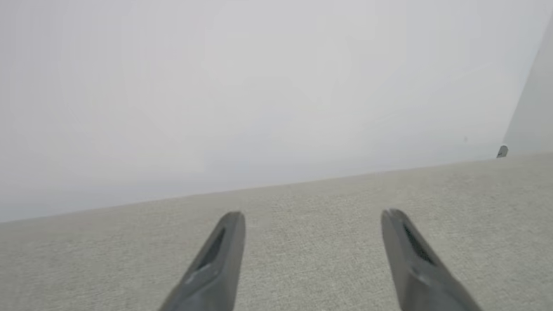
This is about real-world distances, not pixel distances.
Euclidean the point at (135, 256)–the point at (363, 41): 0.42 meters
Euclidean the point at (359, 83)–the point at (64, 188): 0.47 meters
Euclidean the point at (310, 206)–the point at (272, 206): 0.04 meters
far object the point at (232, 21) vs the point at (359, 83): the point at (359, 83)
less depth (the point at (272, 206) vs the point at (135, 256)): the point at (135, 256)
